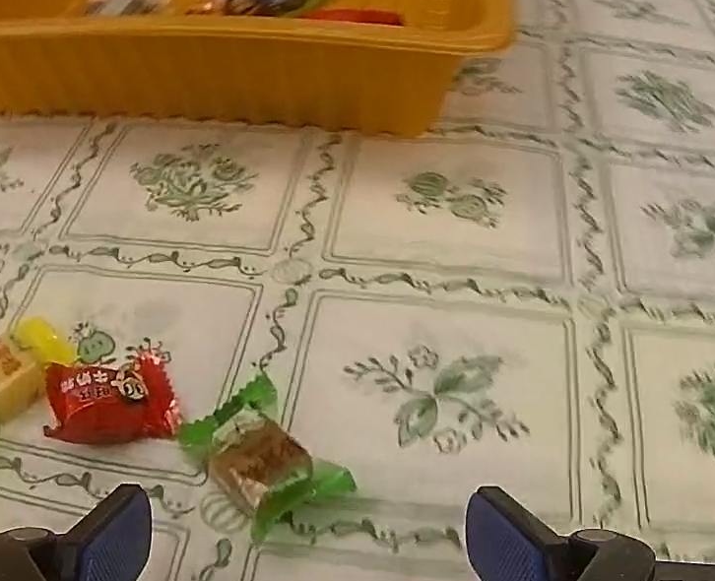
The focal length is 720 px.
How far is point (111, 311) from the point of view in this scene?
23.0 centimetres

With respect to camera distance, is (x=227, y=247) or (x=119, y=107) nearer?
(x=227, y=247)

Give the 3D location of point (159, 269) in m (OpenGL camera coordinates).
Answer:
(-0.067, 0.007, -0.242)

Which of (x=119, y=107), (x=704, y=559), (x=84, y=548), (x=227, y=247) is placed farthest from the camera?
(x=119, y=107)

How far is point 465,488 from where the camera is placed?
0.612 ft

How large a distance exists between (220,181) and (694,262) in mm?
176

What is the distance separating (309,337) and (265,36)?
10.1cm

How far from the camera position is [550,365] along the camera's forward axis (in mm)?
213

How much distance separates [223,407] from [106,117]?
0.177 metres

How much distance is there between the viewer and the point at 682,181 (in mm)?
271

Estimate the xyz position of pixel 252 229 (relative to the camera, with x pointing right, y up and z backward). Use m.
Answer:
(-0.036, 0.021, -0.254)

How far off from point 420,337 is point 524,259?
50 millimetres

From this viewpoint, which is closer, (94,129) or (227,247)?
(227,247)

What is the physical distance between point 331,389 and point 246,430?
0.108 feet

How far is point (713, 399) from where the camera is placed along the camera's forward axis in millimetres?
203

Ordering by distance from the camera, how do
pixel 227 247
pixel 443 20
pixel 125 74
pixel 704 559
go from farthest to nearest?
pixel 443 20
pixel 125 74
pixel 227 247
pixel 704 559

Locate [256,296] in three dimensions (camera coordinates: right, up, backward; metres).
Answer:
(-0.032, -0.002, -0.233)

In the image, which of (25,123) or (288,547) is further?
(25,123)

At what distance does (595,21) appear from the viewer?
35.7cm

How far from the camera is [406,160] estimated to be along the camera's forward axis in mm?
279

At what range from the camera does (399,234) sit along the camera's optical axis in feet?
0.822

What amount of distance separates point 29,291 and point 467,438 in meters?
0.154

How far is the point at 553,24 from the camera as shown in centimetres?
35.4
